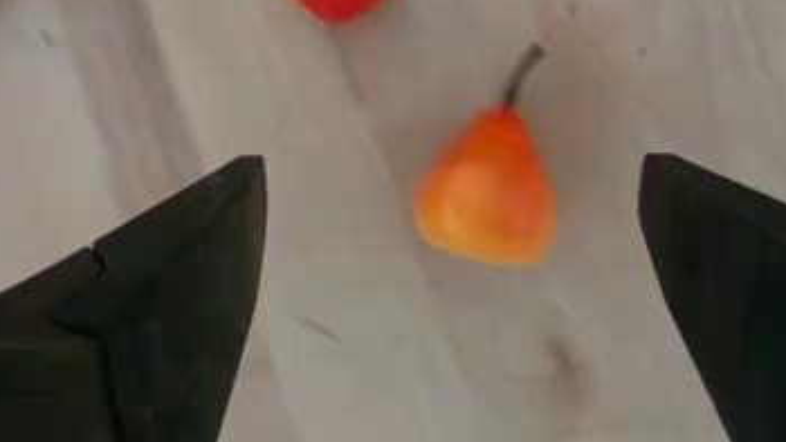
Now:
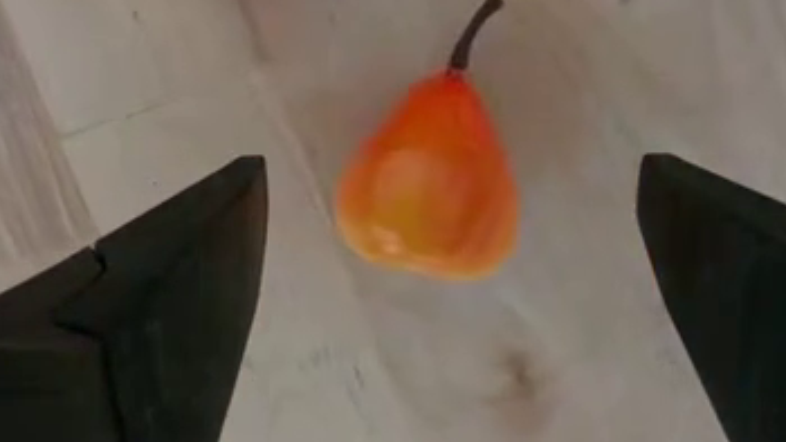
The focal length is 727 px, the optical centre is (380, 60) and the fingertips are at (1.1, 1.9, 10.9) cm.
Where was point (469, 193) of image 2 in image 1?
[515, 197]
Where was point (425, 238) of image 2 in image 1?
[482, 235]
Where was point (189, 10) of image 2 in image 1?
[304, 60]
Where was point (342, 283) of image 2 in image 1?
[416, 276]
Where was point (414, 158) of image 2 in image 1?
[473, 170]
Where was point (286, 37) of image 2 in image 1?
[377, 81]
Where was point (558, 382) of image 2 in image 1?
[594, 367]
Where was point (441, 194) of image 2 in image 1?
[494, 198]
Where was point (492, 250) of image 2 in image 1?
[535, 245]
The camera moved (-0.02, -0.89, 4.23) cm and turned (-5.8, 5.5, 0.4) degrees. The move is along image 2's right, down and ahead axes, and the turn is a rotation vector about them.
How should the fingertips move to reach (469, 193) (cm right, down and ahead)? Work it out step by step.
Same point in image 1: (515, 197)
Lens distortion: small
Without the rotation = (515, 197) rotated by (5.8, -5.5, -0.4) degrees = (443, 120)
Disparity in y = 120 - 193 = -73 px
Pixels from centre = 120 - 60 = 60 px
Depth = (focal length * move down - pixels from centre * move ahead) / disparity = (727 * (-0.89) - 60 * 4.23) / (-73) = (-647.03 - 253.8) / (-73) = -900.83 / (-73) = 12.3 cm
Right of the camera = (x - centre x) * depth / focal length = (469 - 380) * 12.3 / 727 = 1.5 cm
Down from the camera = (y - centre y) * depth / focal length = (193 - 60) * 12.3 / 727 = 2.3 cm
Offset = (right, down, depth) - fingertips = (1.5, 2.3, 12.3) - (1.1, 1.9, 10.9) = (0.4, 0.4, 1.4) cm
Would closing now pinch that exact spot? maybe
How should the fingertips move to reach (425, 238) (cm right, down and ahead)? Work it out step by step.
Same point in image 1: (482, 235)
Lens distortion: small
Without the rotation = (482, 235) rotated by (5.8, -5.5, -0.4) degrees = (411, 157)
Disparity in y = 157 - 238 = -81 px
Pixels from centre = 157 - 60 = 97 px
Depth = (focal length * move down - pixels from centre * move ahead) / disparity = (727 * (-0.89) - 97 * 4.23) / (-81) = (-647.03 - 410.31) / (-81) = -1057.34 / (-81) = 13.1 cm
Right of the camera = (x - centre x) * depth / focal length = (425 - 380) * 13.1 / 727 = 0.8 cm
Down from the camera = (y - centre y) * depth / focal length = (238 - 60) * 13.1 / 727 = 3.2 cm
Offset = (right, down, depth) - fingertips = (0.8, 3.2, 13.1) - (1.1, 1.9, 10.9) = (-0.3, 1.3, 2.2) cm
Would closing now pinch that exact spot? no
